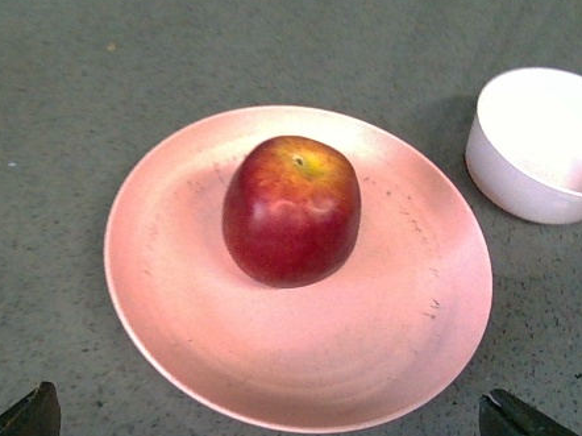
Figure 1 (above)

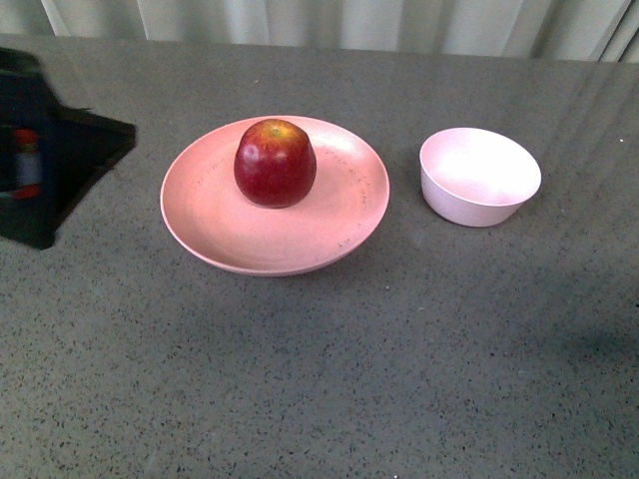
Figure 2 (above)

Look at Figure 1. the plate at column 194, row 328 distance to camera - 303 mm
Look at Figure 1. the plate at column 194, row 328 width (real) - 220 mm
